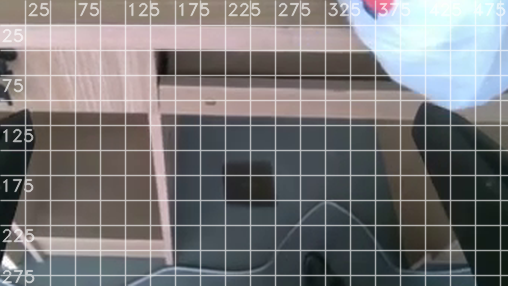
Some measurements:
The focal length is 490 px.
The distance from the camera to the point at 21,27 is 40.4 centimeters.
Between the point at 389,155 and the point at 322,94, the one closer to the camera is the point at 322,94.
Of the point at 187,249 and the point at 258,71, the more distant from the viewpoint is the point at 187,249.
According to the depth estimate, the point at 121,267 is 99.9 centimeters from the camera.
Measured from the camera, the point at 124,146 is 101.1 centimeters away.
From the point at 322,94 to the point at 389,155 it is 68.5 centimeters.
